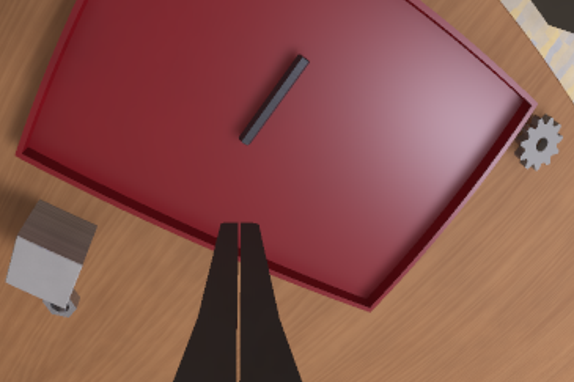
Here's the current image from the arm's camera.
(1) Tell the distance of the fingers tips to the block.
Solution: about 0.156 m
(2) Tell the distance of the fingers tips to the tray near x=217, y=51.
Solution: about 0.124 m
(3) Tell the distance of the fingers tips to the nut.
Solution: about 0.229 m
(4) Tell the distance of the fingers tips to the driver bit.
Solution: about 0.113 m
